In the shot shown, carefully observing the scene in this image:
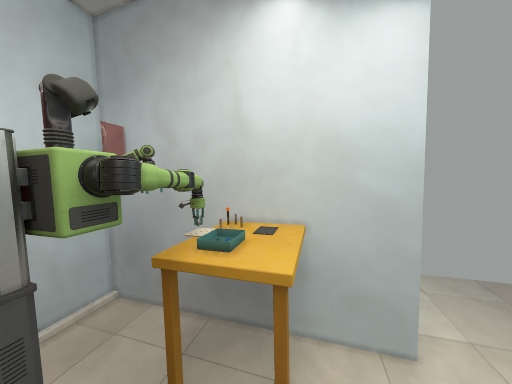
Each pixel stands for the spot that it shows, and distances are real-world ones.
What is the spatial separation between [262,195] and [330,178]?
0.465 metres

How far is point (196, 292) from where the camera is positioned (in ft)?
5.350

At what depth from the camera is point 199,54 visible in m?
1.462

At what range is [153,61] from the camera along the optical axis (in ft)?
5.208

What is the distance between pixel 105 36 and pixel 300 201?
2185mm

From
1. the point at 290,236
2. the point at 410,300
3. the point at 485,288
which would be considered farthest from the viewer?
the point at 485,288

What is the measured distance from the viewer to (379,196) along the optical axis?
117.9 centimetres

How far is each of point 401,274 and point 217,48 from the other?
192.3 centimetres

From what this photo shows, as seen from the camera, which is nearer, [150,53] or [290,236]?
[290,236]

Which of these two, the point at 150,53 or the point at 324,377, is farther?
the point at 150,53

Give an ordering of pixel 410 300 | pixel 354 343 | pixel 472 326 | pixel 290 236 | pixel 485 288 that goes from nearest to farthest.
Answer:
1. pixel 290 236
2. pixel 410 300
3. pixel 354 343
4. pixel 472 326
5. pixel 485 288

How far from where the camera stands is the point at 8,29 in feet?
4.180

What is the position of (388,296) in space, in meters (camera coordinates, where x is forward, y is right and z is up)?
(1.204, 0.811, -0.640)

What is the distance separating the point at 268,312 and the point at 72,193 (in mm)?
1414

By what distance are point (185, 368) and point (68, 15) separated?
273.0 cm

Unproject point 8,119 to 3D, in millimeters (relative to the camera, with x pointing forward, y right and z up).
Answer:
(1274, -1602, 469)

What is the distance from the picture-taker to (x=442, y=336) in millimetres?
1362

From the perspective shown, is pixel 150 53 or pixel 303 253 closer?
pixel 303 253

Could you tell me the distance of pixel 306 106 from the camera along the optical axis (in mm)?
1264

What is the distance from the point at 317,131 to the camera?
49.44 inches

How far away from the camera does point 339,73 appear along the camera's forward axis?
1.194 metres

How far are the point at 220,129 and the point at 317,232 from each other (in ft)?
3.291

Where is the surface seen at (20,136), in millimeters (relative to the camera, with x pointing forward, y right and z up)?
(1325, -1586, 374)
